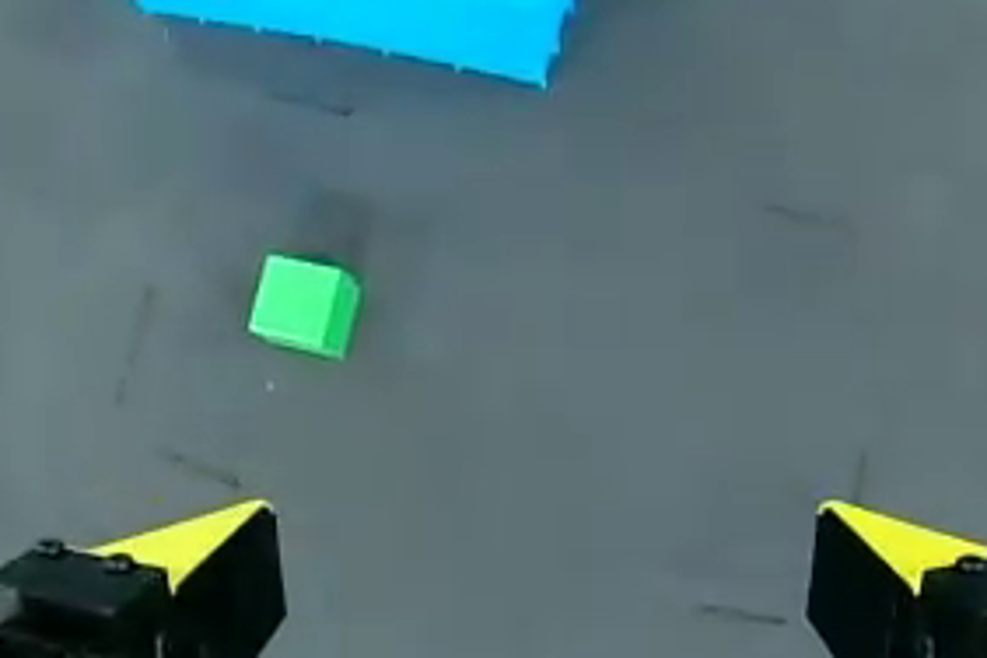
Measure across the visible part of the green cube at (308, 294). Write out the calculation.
Actual span ≈ 3.1 cm
Edges: (294, 349), (316, 264)
Apparent span = √((316 − 294)² + (349 − 264)²) = 88 px
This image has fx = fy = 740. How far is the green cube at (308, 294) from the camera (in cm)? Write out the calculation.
Depth = focal length × actual span ÷ apparent span = 740 × 3.1 ÷ 88 = 26.1 cm
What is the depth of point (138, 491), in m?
0.255
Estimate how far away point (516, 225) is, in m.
0.288
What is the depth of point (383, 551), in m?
0.253
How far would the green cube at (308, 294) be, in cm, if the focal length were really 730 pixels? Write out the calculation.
Depth = focal length × actual span ÷ apparent span = 730 × 3.1 ÷ 88 = 25.7 cm
